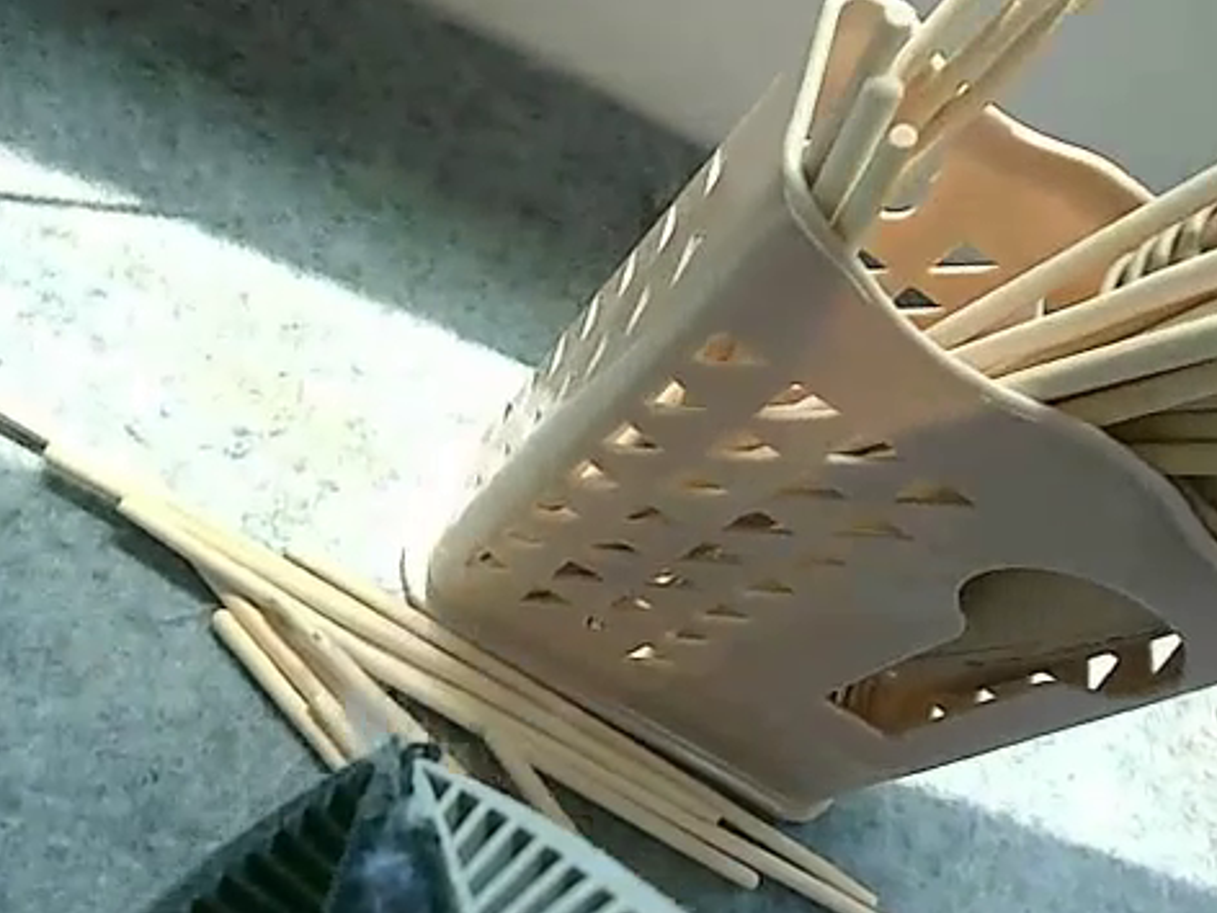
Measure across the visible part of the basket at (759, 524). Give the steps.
Actual size: about 14.5 cm
Edge pixels: (617, 273), (1176, 692)
Size in pixels = sqrt((1176 - 617)^2 + (692 - 273)^2) = 699 px
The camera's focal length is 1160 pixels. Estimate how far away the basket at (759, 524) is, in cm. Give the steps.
Distance from the camera = focal length * actual size / size in pixels = 1160 * 14.5 / 699 = 24.1 cm
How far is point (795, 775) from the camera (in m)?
0.317
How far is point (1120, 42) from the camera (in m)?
0.391
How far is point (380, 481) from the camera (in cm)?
32.1
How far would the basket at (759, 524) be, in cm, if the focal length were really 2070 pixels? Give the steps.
Distance from the camera = focal length * actual size / size in pixels = 2070 * 14.5 / 699 = 42.9 cm
